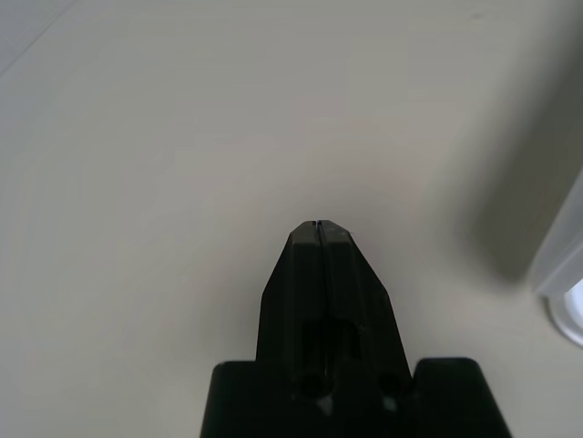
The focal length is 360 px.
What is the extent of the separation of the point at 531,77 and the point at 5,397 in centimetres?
32.5

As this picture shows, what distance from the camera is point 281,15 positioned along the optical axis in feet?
0.787

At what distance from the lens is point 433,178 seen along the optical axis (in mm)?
175

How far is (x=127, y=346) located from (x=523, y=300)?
0.189 metres

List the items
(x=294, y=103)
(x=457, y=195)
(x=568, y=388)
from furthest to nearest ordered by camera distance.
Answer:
1. (x=294, y=103)
2. (x=457, y=195)
3. (x=568, y=388)

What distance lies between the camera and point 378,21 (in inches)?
8.55

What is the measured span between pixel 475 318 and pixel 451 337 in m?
0.013

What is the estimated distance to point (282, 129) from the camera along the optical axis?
0.681 feet

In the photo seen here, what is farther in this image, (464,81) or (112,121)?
(112,121)

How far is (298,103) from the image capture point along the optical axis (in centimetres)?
21.1

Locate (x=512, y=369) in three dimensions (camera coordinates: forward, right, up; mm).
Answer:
(141, 88, -59)

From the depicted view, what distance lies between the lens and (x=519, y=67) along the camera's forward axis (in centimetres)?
18.4

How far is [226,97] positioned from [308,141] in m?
0.067

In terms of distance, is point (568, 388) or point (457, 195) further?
point (457, 195)

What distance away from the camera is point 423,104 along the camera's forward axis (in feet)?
0.625

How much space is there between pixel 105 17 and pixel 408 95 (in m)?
0.256

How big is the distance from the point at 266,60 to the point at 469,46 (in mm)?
119

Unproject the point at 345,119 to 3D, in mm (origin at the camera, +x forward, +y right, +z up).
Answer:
(199, 30, 56)

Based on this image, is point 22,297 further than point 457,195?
Yes

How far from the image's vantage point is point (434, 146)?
0.181 meters

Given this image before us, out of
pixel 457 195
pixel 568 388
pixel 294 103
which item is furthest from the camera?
pixel 294 103

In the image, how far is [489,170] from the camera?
0.557ft

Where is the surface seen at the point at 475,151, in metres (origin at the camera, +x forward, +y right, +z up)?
(0.175, 0.090, 0.034)
